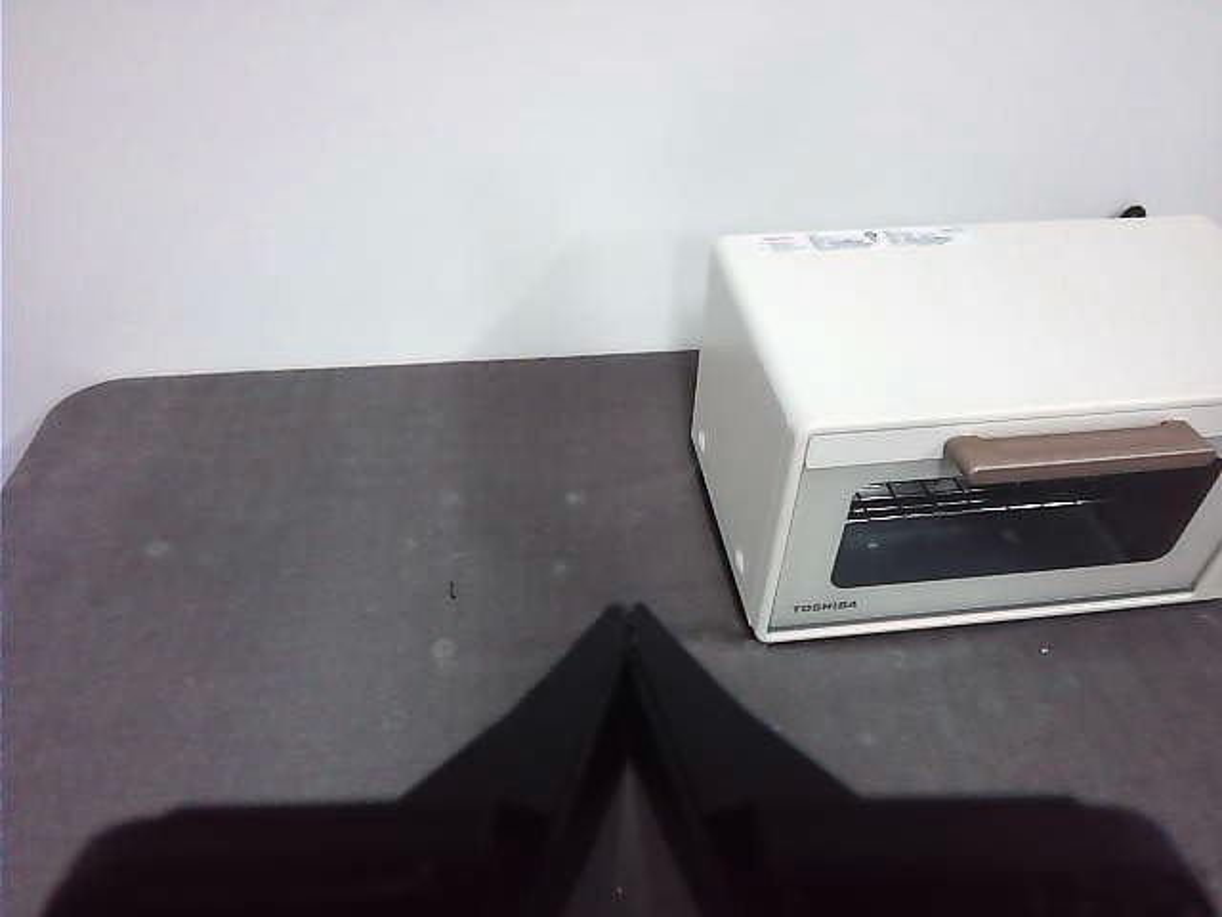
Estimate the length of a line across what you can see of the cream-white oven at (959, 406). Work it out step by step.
Actual size ≈ 26.9 cm
Edges: (952, 225), (968, 622)
Size in the image = √((968 − 952)² + (622 − 225)²) = 397 px
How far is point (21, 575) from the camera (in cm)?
62.0
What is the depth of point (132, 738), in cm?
52.5
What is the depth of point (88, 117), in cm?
65.8
